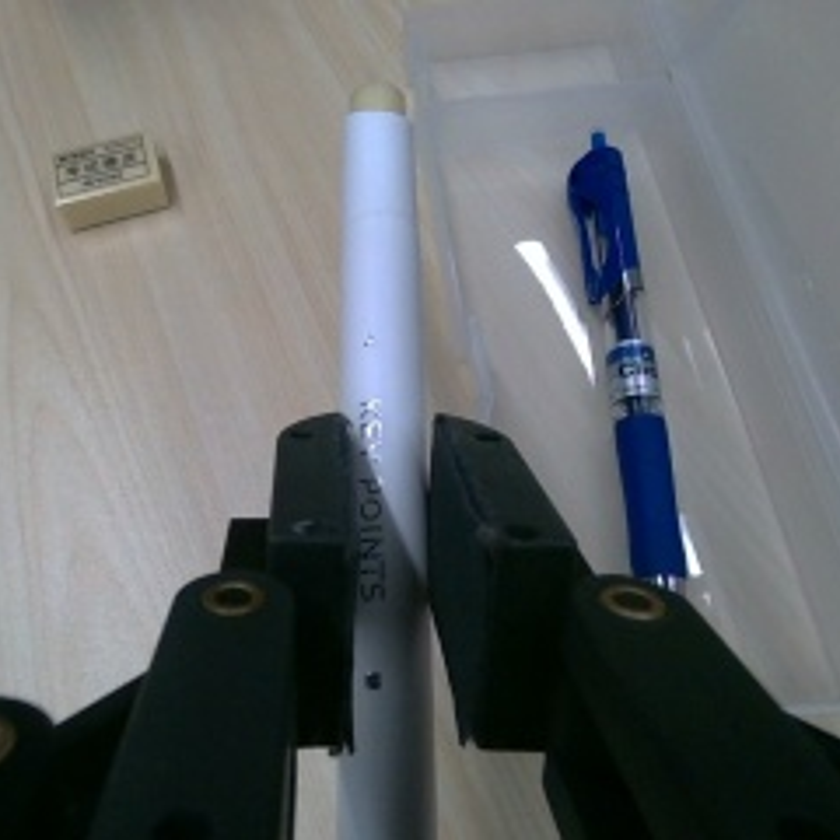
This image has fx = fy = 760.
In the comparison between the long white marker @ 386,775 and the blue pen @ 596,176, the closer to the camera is the long white marker.
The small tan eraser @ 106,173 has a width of 0.03 m.
